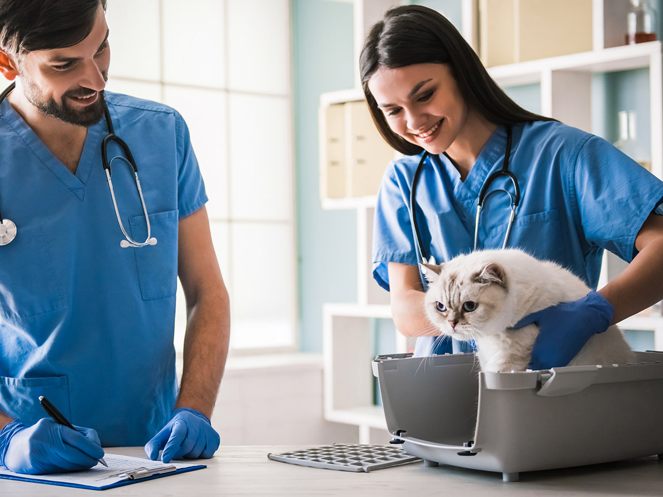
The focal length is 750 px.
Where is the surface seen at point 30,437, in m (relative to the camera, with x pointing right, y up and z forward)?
(-0.45, -0.28, 1.11)

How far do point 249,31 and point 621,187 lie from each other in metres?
2.90

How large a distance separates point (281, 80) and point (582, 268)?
283 centimetres

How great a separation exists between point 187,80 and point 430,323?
2631 millimetres

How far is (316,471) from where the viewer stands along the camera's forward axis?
1154mm

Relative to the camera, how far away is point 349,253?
378 cm

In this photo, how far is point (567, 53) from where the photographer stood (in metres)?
2.62

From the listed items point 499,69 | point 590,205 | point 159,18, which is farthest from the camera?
point 159,18

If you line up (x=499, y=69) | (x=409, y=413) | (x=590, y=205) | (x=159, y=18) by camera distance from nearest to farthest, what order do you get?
(x=409, y=413) < (x=590, y=205) < (x=499, y=69) < (x=159, y=18)

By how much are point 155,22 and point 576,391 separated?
3096 mm

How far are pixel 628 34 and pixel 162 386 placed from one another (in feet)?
6.08

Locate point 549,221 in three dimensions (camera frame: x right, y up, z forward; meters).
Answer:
(0.42, 0.05, 1.48)

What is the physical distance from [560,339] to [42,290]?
0.95 meters

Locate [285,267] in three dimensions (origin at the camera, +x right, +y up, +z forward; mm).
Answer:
(-251, -104, 4067)

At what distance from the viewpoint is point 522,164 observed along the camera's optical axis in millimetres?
1525

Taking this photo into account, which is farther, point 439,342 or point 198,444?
point 439,342

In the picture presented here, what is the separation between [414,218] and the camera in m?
1.61

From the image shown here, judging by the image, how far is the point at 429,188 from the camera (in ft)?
5.37

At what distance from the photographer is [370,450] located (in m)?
1.30

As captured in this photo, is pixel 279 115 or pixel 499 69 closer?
pixel 499 69

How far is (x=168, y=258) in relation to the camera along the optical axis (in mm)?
1569

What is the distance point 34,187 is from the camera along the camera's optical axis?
147 centimetres

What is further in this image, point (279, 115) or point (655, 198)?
point (279, 115)
